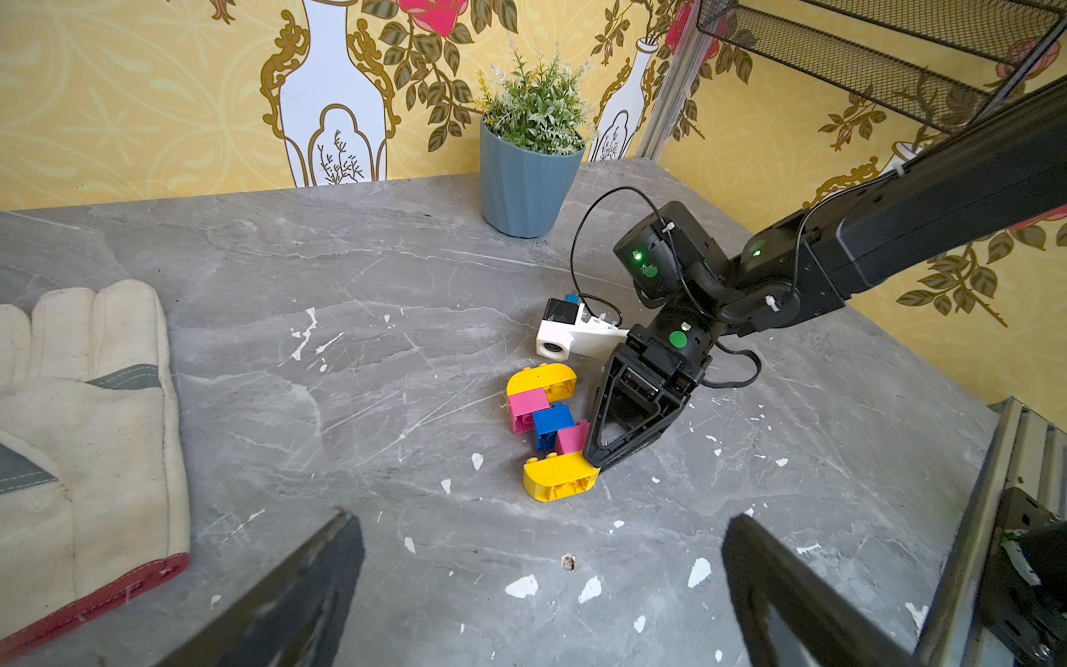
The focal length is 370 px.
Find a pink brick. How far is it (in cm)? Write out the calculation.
Position in the image: (524, 404)
Endpoints: (510, 415), (549, 405)
Size in the image = √((549 − 510)² + (415 − 405)²) = 40 px
Actual size ≈ 3.3 cm
Depth = focal length × actual size ÷ size in the image = 370 × 3.3 ÷ 40 = 30.5 cm
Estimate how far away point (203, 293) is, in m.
0.349
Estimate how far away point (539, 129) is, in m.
0.449
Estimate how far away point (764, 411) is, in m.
0.417
